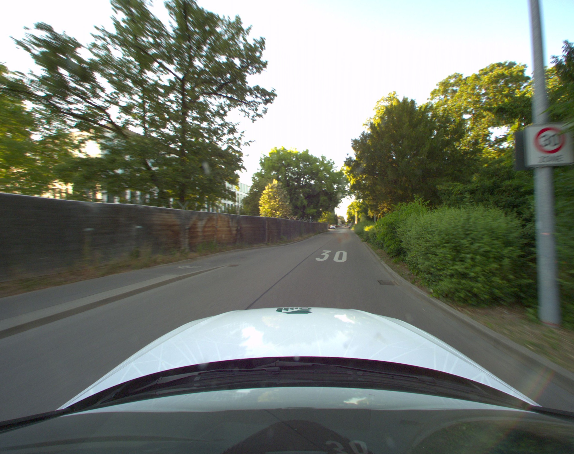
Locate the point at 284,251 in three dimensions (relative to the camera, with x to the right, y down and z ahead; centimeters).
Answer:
(-40, 155, 1305)

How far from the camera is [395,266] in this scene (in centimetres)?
780

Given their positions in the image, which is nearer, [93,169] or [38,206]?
[38,206]

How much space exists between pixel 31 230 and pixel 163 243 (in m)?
3.97

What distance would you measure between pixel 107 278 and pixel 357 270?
7.86m

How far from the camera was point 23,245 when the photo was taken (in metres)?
5.36

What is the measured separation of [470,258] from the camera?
13.2 ft

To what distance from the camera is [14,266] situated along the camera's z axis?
5.19 meters

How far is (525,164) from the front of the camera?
3136mm

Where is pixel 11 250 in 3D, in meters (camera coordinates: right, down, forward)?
(-6.68, 0.57, 5.13)

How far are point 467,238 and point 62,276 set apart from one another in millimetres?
10029

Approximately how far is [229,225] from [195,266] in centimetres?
568

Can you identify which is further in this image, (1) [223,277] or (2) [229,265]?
(2) [229,265]

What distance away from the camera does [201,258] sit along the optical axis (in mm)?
10822

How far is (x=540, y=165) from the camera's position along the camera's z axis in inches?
122

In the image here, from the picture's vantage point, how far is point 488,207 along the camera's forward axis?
17.5 ft

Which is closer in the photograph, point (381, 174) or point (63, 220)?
point (63, 220)

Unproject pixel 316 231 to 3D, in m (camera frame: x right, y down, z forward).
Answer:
(4.66, 1.15, 39.53)

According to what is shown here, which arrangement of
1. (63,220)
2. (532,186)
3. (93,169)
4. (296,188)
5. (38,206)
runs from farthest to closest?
1. (296,188)
2. (93,169)
3. (63,220)
4. (38,206)
5. (532,186)

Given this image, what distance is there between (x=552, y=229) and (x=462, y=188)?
678 centimetres

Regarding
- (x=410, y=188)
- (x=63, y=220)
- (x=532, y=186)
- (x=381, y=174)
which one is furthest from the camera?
(x=381, y=174)

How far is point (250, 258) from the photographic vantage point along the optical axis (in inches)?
427

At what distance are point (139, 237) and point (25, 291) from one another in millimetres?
3401
